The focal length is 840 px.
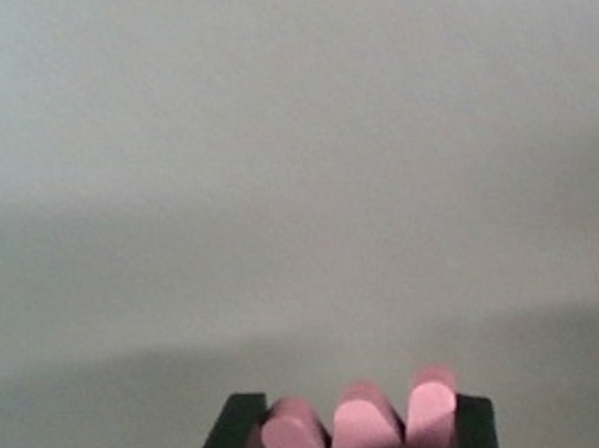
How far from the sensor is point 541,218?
9.84 inches

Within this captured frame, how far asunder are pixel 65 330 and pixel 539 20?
0.171m

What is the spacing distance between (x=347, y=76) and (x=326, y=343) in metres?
0.082

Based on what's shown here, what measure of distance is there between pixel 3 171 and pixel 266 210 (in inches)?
3.11

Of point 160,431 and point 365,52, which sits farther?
point 160,431

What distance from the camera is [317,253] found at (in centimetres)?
25.7

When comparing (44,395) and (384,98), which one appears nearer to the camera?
(384,98)

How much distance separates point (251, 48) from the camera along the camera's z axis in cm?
25.0

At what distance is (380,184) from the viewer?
0.253 m

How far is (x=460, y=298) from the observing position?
25.5 cm

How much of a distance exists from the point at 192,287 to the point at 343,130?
0.066m

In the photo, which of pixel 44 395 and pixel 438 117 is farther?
pixel 44 395

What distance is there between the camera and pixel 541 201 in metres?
0.249

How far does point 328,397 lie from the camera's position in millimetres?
263

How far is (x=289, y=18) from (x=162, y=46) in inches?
1.52

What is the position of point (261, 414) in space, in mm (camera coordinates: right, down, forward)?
(-6, 35, 158)

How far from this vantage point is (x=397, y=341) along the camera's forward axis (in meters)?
0.259

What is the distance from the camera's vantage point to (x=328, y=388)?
0.862 feet

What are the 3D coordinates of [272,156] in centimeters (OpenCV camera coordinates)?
(-0.8, -2.1, 25.4)

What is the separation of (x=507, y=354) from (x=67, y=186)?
0.143 meters

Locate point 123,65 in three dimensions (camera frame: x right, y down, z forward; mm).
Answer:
(-52, -48, 254)
